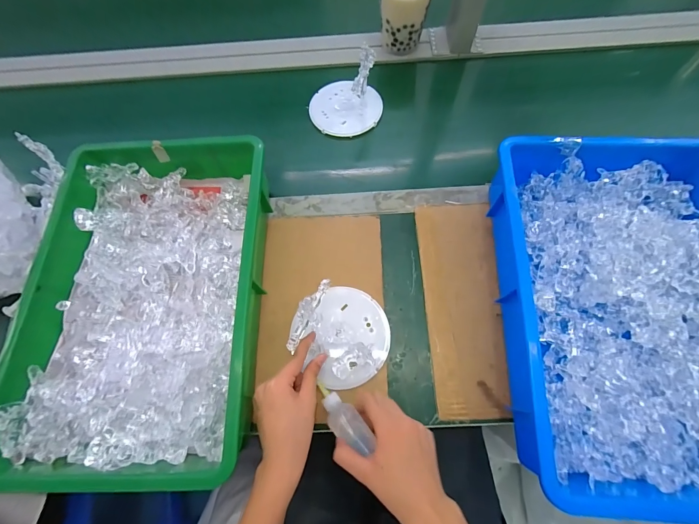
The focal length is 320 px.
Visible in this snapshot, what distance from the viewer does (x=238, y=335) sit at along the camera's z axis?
0.352 meters

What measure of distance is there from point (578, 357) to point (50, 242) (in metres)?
0.654

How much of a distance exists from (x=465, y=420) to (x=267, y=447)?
9.21 inches

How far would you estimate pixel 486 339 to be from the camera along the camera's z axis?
0.419 m

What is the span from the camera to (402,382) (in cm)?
41.2

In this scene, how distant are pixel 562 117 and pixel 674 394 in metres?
0.860

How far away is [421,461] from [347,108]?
54.3 centimetres

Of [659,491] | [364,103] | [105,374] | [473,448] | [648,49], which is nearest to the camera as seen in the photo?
[659,491]

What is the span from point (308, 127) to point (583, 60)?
0.760 meters

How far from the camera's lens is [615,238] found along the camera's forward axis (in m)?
0.390

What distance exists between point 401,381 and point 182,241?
0.349 m

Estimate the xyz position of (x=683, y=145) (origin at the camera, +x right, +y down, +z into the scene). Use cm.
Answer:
(44.1, -15.3, 42.3)

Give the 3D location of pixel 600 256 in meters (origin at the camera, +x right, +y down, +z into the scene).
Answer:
(0.304, -0.006, 0.388)

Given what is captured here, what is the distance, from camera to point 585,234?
0.408m

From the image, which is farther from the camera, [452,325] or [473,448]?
[473,448]

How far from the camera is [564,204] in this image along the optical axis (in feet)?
1.419

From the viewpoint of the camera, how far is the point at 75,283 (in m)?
0.427

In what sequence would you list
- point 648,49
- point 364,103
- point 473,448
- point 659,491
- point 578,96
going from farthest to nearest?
point 578,96
point 648,49
point 364,103
point 473,448
point 659,491

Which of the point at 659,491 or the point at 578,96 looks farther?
the point at 578,96

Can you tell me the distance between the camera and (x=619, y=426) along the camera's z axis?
1.088ft

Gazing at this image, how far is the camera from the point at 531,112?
3.119 feet

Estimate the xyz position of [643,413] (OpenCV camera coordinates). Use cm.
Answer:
(30.9, 15.9, 33.6)

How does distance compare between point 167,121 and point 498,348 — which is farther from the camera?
point 167,121
